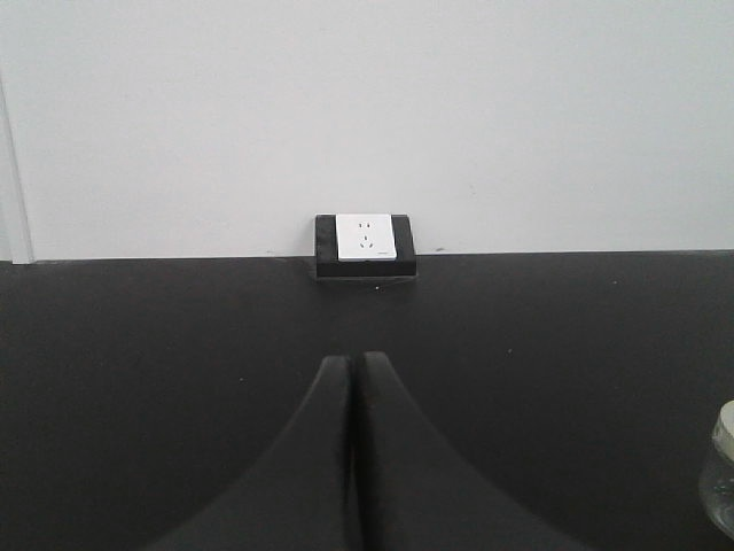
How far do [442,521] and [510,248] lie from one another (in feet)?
2.952

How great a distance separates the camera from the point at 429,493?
69 mm

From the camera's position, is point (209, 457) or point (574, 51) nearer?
point (209, 457)

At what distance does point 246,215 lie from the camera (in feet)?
2.839

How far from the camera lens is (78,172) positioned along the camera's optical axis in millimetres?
817

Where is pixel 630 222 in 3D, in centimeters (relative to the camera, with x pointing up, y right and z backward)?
(4.5, 44.8, -93.0)

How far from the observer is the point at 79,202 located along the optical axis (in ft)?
2.732

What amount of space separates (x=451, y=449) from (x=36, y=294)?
0.800 meters

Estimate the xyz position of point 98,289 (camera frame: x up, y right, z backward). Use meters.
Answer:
(-0.054, -0.346, -0.765)

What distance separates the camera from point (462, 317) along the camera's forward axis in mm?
705

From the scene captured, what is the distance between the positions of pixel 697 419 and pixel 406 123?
0.522 m

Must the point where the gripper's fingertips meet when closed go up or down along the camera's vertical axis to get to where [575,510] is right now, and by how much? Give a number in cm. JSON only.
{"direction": "down", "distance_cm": 16.2}

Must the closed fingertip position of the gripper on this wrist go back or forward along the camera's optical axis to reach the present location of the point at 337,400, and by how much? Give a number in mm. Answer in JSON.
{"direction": "back", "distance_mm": 26}

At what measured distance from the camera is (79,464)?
0.456 metres

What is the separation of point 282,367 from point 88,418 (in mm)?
184

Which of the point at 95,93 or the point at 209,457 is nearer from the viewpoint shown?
the point at 209,457

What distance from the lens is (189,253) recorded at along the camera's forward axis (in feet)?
2.881

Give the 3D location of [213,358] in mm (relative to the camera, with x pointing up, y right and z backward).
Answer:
(-117, -152, -608)

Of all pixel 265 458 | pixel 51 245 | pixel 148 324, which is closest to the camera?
pixel 265 458

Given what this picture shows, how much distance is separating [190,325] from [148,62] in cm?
36.6

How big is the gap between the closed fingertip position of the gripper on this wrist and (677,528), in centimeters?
40.1

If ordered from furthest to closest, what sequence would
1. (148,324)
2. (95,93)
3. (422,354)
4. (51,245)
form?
(51,245)
(95,93)
(148,324)
(422,354)

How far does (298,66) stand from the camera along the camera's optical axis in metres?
0.791

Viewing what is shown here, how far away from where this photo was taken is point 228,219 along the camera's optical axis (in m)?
0.865

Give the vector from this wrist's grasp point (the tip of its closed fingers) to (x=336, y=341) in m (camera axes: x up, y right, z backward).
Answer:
(-0.074, -0.022, -0.523)

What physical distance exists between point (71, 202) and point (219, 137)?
23.8cm

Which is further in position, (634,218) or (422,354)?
(634,218)
